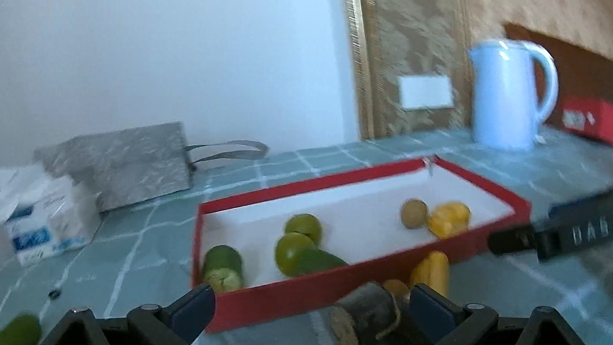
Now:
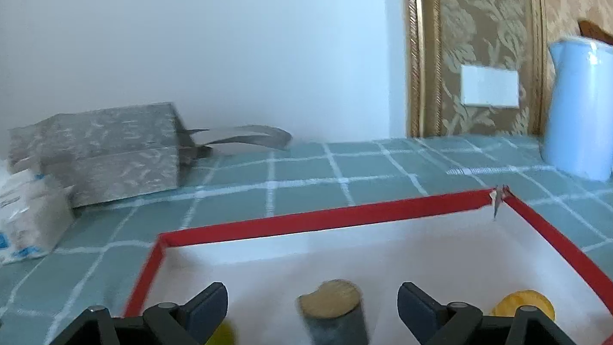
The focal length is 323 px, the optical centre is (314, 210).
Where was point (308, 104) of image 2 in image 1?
[276, 123]
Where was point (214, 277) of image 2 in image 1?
[241, 228]
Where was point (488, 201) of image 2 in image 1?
[423, 166]
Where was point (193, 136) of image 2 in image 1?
[190, 152]
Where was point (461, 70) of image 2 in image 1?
[400, 81]
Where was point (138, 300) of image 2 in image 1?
[198, 237]
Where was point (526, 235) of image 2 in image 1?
[450, 180]
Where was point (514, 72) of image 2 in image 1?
[446, 77]
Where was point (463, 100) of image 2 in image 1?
[404, 106]
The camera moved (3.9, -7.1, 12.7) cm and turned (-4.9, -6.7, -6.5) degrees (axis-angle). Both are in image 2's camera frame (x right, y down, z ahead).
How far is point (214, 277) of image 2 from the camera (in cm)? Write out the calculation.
Same point in image 1: (241, 228)
Lens distortion: small
With the camera's turn undone = (241, 228) rotated by (4.9, 6.7, 6.5) degrees = (280, 194)
Parallax in y = 194 − 277 = -83 px
Pixels from centre = 194 − 210 = -16 px
Depth = (focal length × move down − pixels from centre × move ahead) ÷ parallax = (323 × (-7.1) − (-16) × 12.7) ÷ (-83) = (-2293.3 − (-203.2)) ÷ (-83) = -2090.1 ÷ (-83) = 25.2 cm
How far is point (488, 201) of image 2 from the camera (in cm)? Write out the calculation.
Same point in image 1: (423, 166)
Lens distortion: too large to triangulate
Depth by eye ≈ 28.5 cm
